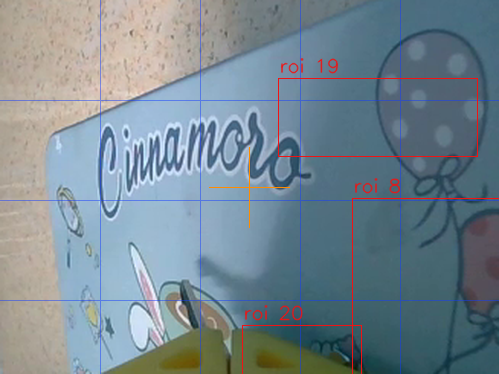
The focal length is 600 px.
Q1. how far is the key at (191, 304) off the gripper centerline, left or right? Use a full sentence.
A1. The off-center distance of the key at (191, 304) from the gripper centerline is 8 millimeters left.

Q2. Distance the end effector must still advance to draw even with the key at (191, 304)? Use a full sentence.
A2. Along the tool axis, the key at (191, 304) sits beyond the tool tip by 24 millimeters.

